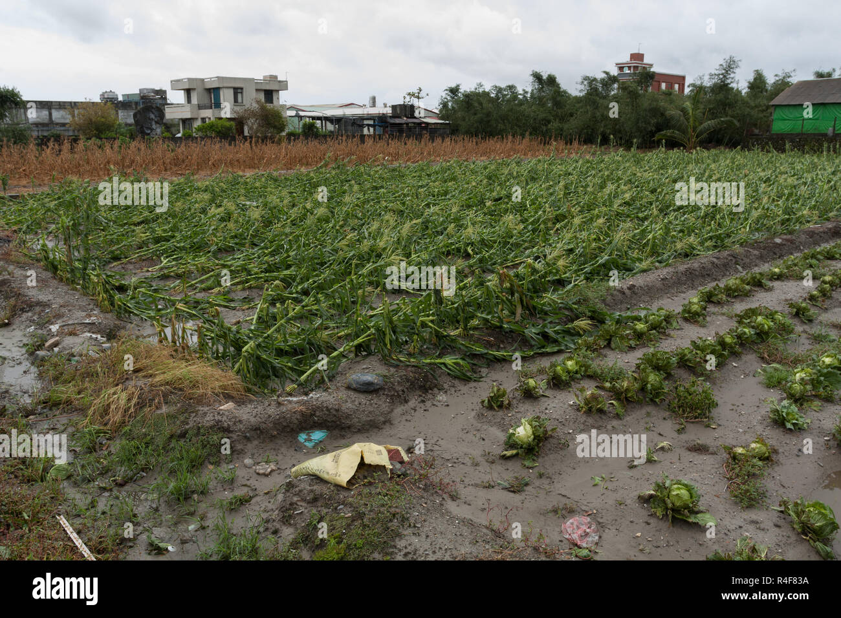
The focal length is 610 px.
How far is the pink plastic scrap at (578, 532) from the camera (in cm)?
288.9
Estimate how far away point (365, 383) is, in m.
4.11
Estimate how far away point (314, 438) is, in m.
3.72
